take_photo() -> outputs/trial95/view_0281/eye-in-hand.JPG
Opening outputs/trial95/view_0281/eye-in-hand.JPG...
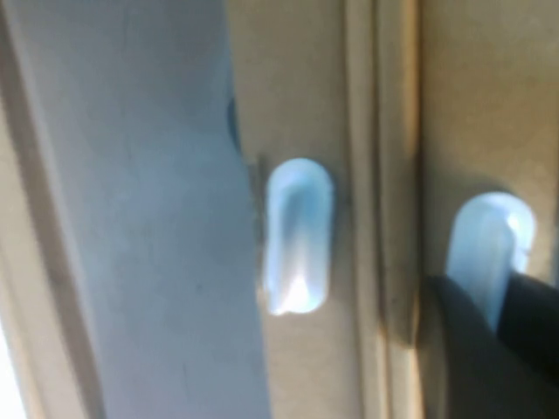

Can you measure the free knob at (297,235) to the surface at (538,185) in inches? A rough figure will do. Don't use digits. two inches
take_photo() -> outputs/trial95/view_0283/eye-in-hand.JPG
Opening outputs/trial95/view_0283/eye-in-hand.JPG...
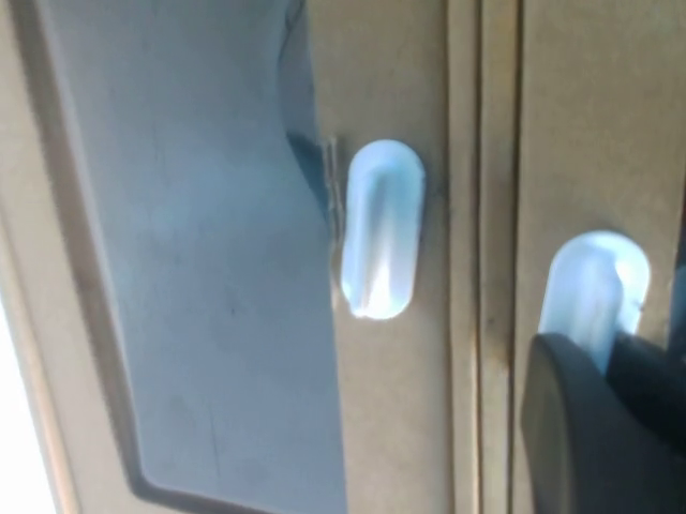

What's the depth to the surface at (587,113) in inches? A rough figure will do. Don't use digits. four inches
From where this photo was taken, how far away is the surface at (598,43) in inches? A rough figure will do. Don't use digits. four inches
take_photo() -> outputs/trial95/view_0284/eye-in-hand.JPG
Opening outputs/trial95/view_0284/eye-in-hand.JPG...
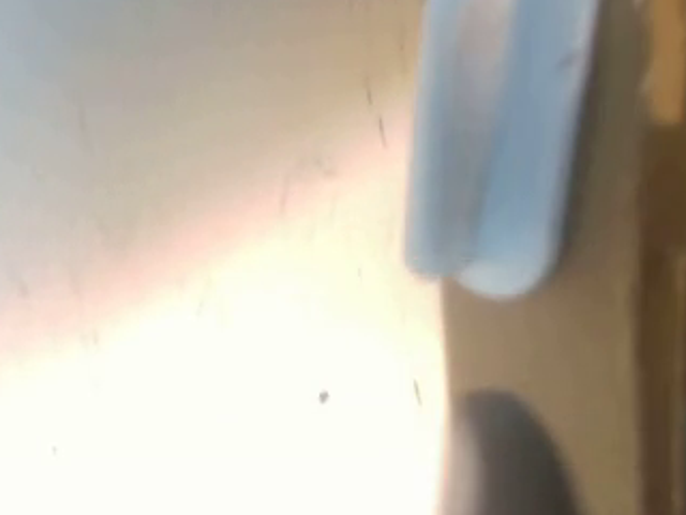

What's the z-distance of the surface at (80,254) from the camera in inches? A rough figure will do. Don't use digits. ten inches
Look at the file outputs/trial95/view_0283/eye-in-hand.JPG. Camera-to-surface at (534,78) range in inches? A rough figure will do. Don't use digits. four inches
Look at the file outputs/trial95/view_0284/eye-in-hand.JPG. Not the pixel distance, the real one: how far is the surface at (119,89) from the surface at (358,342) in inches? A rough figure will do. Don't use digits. four inches
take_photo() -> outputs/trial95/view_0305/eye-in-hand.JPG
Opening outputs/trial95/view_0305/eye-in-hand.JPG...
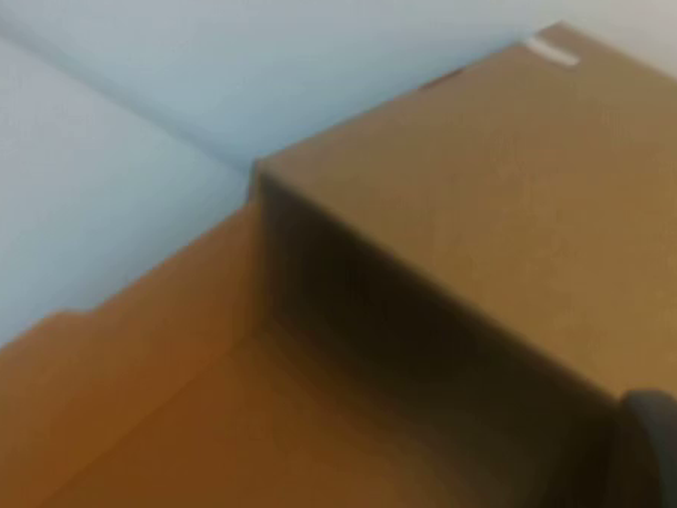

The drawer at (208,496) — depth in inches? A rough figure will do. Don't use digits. twenty inches
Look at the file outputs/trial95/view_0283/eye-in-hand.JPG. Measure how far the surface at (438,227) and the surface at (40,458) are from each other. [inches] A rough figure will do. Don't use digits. six inches
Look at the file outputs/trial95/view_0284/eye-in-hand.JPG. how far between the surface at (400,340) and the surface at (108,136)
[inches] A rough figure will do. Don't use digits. five inches
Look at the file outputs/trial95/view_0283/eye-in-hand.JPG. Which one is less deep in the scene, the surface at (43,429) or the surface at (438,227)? the surface at (438,227)
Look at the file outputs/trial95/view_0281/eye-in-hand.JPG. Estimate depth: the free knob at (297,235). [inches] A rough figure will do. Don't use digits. five inches
